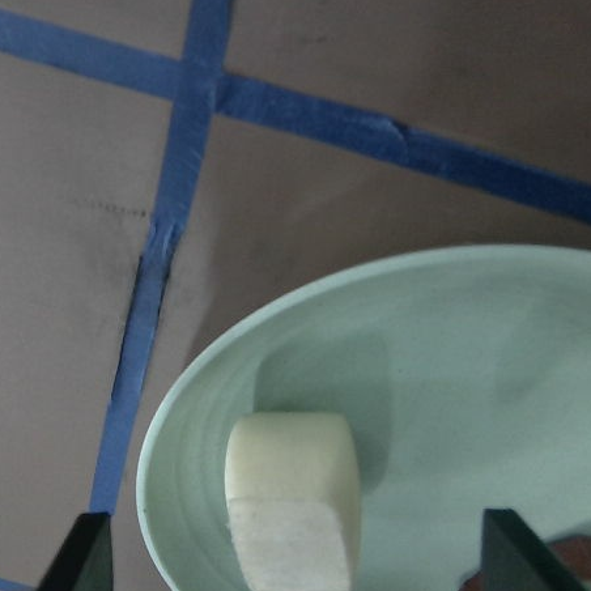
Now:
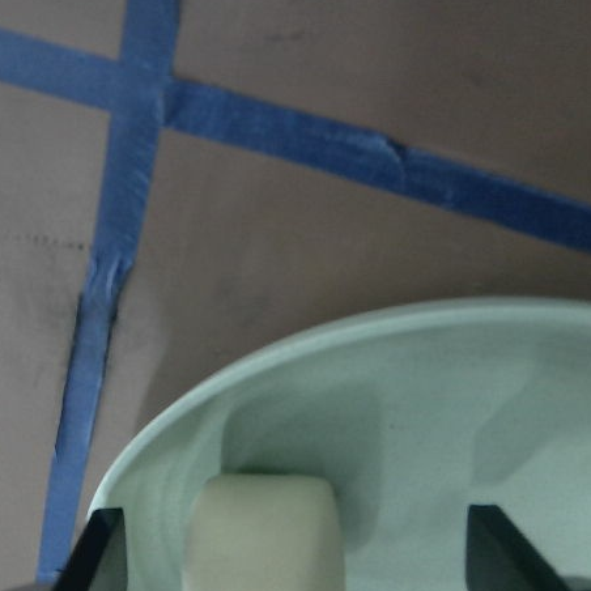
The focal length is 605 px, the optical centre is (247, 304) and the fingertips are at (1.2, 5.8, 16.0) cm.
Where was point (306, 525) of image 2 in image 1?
[330, 444]
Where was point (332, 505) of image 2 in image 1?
[350, 437]
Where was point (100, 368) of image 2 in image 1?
[153, 321]
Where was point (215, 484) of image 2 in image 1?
[250, 416]
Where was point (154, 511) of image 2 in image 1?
[196, 451]
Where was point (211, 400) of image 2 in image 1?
[249, 338]
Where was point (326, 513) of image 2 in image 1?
[344, 437]
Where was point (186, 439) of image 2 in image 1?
[225, 382]
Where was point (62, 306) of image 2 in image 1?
[125, 266]
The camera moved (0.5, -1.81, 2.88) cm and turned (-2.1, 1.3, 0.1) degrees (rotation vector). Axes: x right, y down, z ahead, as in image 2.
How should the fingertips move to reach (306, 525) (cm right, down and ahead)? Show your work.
Same point in image 1: (330, 444)
Lens distortion: small
With the camera's turn undone = (330, 444) rotated by (2.1, -1.3, -0.1) degrees = (316, 420)
Parallax in y = 420 − 525 = -105 px
Pixels from centre = 420 − 304 = 116 px
Depth = (focal length × move down − pixels from centre × move ahead) / parallax = (605 × (-1.81) − 116 × 2.88) / (-105) = (-1095.05 − 334.08) / (-105) = -1429.13 / (-105) = 13.6 cm
Right of the camera = (x − centre x) × depth / focal length = (306 − 247) × 13.6 / 605 = 1.3 cm
Down from the camera = (y − centre y) × depth / focal length = (525 − 304) × 13.6 / 605 = 5.0 cm
From the fingertips = (right, down, depth) − fingertips = (1.3, 5.0, 13.6) − (1.2, 5.8, 16.0) = (0.1, -0.8, -2.4) cm
Between the fingers? maybe
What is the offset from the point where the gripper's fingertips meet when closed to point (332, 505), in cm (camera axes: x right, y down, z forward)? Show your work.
Same point in image 1: (350, 437)
Lens distortion: small
With the camera's turn undone = (350, 437) rotated by (2.1, -1.3, -0.1) degrees = (335, 413)
Parallax in y = 413 − 505 = -92 px
Pixels from centre = 413 − 304 = 109 px
Depth = (focal length × move down − pixels from centre × move ahead) / parallax = (605 × (-1.81) − 109 × 2.88) / (-92) = (-1095.05 − 313.92) / (-92) = -1408.97 / (-92) = 15.3 cm
Right of the camera = (x − centre x) × depth / focal length = (332 − 247) × 15.3 / 605 = 2.1 cm
Down from the camera = (y − centre y) × depth / focal length = (505 − 304) × 15.3 / 605 = 5.1 cm
From the fingertips = (right, down, depth) − fingertips = (2.1, 5.1, 15.3) − (1.2, 5.8, 16.0) = (0.9, -0.7, -0.7) cm
Between the fingers? yes
